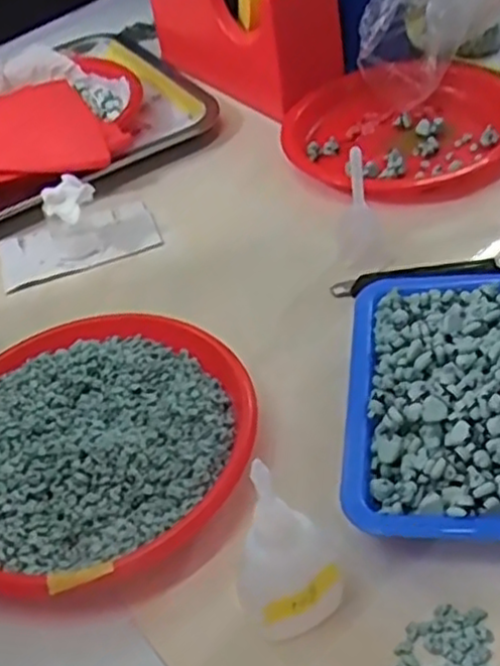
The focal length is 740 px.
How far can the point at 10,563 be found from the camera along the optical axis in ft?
1.160

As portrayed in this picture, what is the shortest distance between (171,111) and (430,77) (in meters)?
0.229

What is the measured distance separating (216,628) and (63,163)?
1.273ft

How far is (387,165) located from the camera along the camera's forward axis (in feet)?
1.814

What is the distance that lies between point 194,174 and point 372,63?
17.1 cm

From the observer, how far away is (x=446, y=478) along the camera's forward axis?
32.8cm

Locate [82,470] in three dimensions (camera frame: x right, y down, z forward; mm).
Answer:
(-86, 70, 376)

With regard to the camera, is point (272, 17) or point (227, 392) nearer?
point (227, 392)

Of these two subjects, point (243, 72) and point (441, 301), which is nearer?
point (441, 301)

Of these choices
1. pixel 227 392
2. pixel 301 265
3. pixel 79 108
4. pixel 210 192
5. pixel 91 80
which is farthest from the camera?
pixel 91 80

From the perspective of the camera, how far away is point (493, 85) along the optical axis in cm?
59.9

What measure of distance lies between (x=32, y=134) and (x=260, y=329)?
0.910ft

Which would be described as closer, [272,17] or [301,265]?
[301,265]

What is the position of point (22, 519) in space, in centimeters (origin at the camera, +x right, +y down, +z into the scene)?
(-11.4, 9.4, 36.7)

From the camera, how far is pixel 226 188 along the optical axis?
573 millimetres

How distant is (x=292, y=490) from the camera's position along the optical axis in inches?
14.36

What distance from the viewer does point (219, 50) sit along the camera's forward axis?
66.3cm

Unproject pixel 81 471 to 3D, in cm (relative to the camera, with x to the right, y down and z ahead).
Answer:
(-8.6, 7.1, 37.6)

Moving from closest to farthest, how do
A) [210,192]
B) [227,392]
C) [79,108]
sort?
[227,392] < [210,192] < [79,108]

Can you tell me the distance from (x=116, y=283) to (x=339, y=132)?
0.760ft

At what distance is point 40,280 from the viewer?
1.766ft

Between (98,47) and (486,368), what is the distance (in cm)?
58.6

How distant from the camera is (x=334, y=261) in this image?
0.489m
